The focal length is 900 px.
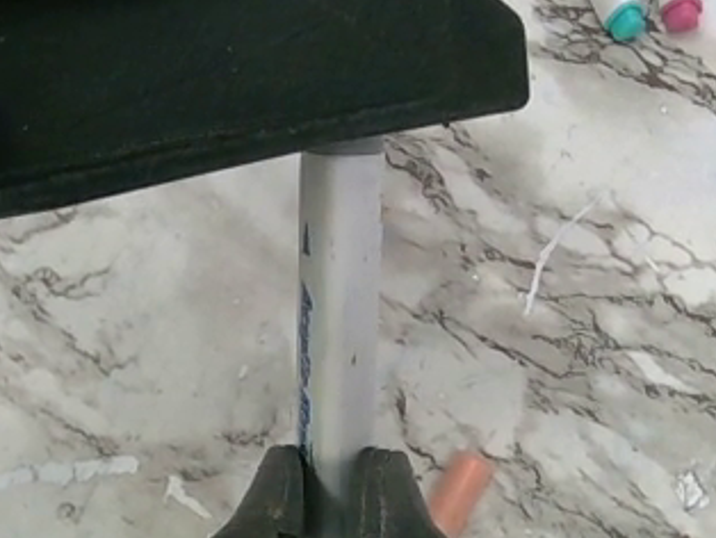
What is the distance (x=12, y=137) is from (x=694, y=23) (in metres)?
0.24

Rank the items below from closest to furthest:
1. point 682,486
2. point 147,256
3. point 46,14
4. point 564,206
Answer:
point 46,14
point 682,486
point 564,206
point 147,256

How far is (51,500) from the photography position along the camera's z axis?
29.3 cm

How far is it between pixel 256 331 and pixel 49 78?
19.1cm

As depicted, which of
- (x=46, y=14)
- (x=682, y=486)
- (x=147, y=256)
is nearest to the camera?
(x=46, y=14)

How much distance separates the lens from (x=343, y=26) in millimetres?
116

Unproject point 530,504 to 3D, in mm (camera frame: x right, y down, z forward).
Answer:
(52, 72, 266)

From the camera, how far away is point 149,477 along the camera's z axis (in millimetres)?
289

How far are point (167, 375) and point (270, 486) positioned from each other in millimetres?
182

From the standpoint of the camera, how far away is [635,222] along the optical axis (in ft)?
0.92

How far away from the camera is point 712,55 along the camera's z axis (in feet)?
0.94

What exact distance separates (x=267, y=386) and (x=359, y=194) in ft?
0.51

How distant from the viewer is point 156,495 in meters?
0.29

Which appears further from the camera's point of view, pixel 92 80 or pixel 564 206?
pixel 564 206

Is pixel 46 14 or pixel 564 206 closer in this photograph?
pixel 46 14

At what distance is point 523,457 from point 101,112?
7.69 inches

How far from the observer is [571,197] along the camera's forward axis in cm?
28.4

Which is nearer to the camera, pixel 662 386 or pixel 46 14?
pixel 46 14

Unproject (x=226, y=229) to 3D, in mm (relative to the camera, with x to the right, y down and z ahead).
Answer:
(-43, -13, 302)

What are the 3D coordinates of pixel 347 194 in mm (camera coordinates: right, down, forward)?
(-2, -11, 142)

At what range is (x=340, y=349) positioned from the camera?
5.56 inches

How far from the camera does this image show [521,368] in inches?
10.85

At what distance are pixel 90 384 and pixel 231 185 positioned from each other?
8.1 cm
